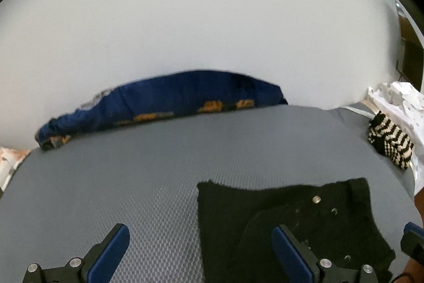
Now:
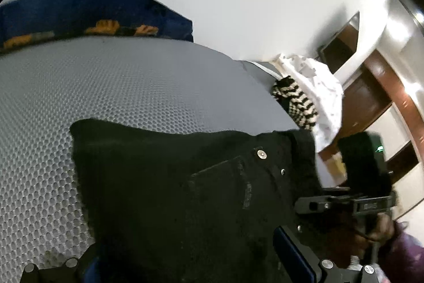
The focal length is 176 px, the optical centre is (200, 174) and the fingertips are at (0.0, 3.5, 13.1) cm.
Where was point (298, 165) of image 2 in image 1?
[354, 207]
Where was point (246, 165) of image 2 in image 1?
[302, 208]
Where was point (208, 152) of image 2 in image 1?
[275, 200]
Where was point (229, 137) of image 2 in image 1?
[294, 189]
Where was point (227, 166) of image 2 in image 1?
[286, 209]
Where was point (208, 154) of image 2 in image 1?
[275, 201]
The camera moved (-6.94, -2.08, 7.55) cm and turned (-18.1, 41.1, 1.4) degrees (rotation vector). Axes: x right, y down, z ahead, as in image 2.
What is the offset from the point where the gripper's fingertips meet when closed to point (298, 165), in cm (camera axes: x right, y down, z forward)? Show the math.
Match in image 1: (354, 207)
Lens distortion: too large to triangulate
Estimated depth ≈ 18.4 cm
Right of the camera ≈ 11.7 cm
Down from the camera ≈ -1.0 cm
Offset = (right, down, depth) - fingertips = (11.7, -1.0, 18.4) - (0.0, 3.5, 13.1) = (11.7, -4.5, 5.3) cm
Between the fingers? no
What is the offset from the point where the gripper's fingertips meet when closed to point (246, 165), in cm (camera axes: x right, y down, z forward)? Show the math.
Match in image 1: (302, 208)
Lens distortion: too large to triangulate
Estimated depth ≈ 14.4 cm
Right of the camera ≈ 3.9 cm
Down from the camera ≈ -0.8 cm
Offset = (right, down, depth) - fingertips = (3.9, -0.8, 14.4) - (0.0, 3.5, 13.1) = (3.9, -4.3, 1.3) cm
Between the fingers? no
